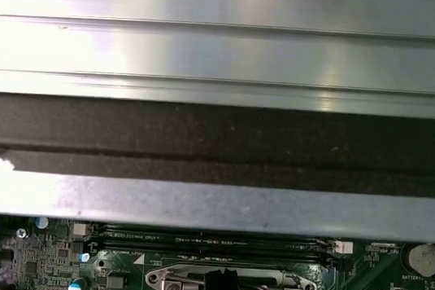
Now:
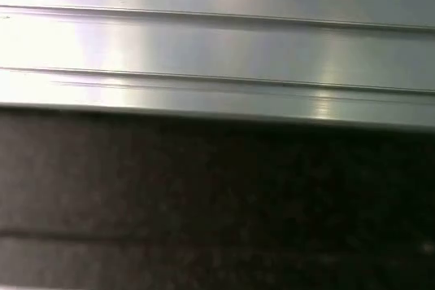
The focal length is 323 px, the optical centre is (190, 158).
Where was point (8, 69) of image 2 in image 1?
[67, 74]
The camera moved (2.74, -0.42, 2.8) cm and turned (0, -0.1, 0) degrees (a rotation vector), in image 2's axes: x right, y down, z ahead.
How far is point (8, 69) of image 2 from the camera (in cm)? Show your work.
Match in image 1: (67, 74)
Lens distortion: small
Corrected for the turn = (67, 74) rotated by (0, 0.1, 0) degrees = (68, 74)
Parallax in x = 68 − 8 = 60 px
Pixels from centre = 68 − 190 = -122 px
Depth = (focal length × move right − pixels from centre × move ahead) ÷ parallax = (323 × 2.74 − (-122) × 2.8) ÷ 60 = (885.02 − (-341.6)) ÷ 60 = 1226.62 ÷ 60 = 20.4 cm
